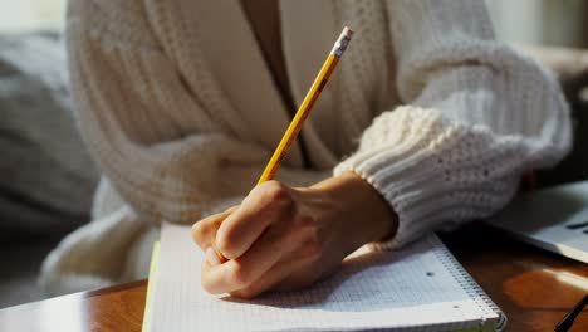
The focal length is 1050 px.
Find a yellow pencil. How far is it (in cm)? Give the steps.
Pixel: (307, 105)
Opposite edges: (258, 184), (349, 29)
Apparent size = √((349 − 258)² + (184 − 29)²) = 180 px
True size ≈ 12.0 cm
Distance = focal length × true size / apparent size = 1050 × 12.0 / 180 = 70.0 cm
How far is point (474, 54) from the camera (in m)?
0.855
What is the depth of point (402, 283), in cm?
68.0
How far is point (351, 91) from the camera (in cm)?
93.2
